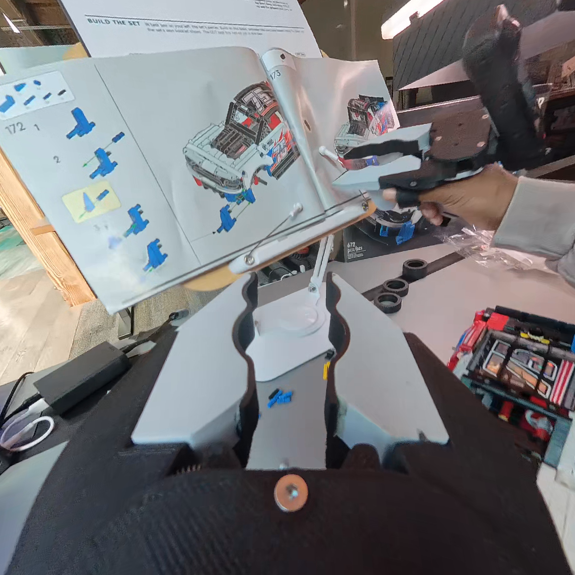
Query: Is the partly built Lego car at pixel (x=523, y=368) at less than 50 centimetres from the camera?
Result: yes
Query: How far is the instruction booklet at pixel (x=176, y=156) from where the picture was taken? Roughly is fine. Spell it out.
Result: twenty-six centimetres
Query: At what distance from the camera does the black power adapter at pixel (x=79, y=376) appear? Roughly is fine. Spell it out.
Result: thirty-eight centimetres
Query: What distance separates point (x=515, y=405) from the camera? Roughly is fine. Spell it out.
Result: twenty-three centimetres
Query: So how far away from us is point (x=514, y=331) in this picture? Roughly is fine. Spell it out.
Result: twenty-nine centimetres
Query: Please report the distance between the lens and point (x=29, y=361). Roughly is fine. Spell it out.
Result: one hundred sixty-five centimetres
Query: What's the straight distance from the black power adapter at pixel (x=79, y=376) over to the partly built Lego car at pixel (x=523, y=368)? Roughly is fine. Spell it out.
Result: fifty-one centimetres
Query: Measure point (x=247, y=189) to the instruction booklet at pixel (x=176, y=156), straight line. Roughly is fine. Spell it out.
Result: seven centimetres
